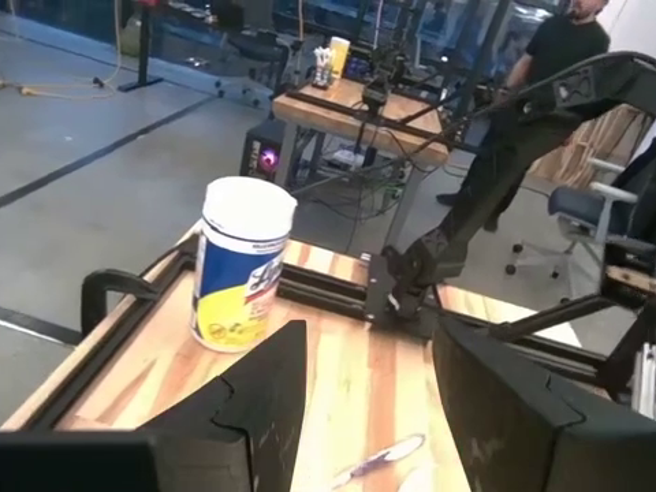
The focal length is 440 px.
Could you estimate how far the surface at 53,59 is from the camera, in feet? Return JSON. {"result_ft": 14.1}
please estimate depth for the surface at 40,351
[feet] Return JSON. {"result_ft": 5.1}
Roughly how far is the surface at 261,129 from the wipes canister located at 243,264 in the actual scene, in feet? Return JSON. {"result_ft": 7.4}
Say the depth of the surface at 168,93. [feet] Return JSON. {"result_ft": 14.3}
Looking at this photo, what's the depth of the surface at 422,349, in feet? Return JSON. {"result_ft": 2.3}
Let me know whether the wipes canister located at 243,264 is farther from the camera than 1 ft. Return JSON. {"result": true}
